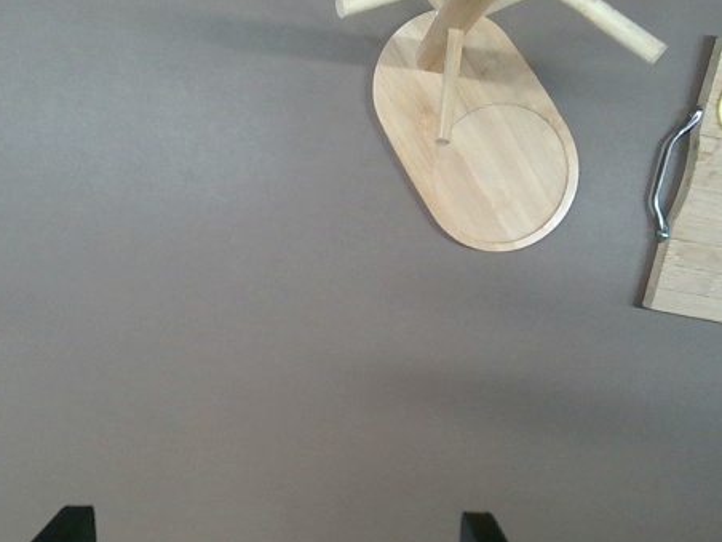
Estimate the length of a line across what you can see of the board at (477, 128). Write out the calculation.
Actual span ≈ 13.5 cm
Endpoints: (406, 170), (543, 90)
Apparent span = √((543 − 406)² + (170 − 90)²) = 159 px
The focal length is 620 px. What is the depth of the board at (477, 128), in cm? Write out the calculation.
Distance from the camera = focal length × actual span / apparent span = 620 × 13.5 / 159 = 52.6 cm
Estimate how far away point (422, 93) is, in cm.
53.8
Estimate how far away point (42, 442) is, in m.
0.610
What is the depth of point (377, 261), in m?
0.571
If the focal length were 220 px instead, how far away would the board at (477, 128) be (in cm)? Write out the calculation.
Distance from the camera = focal length × actual span / apparent span = 220 × 13.5 / 159 = 18.7 cm
